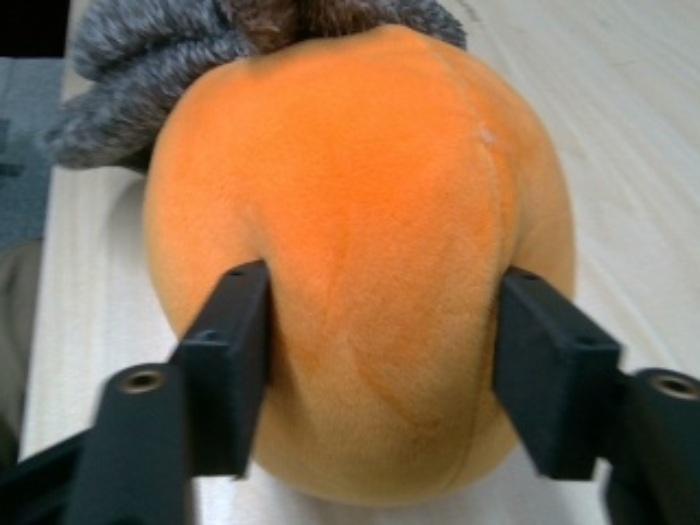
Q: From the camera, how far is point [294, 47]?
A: roughly 125 millimeters
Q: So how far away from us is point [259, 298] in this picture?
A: roughly 83 millimeters
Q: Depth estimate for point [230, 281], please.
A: roughly 87 millimeters
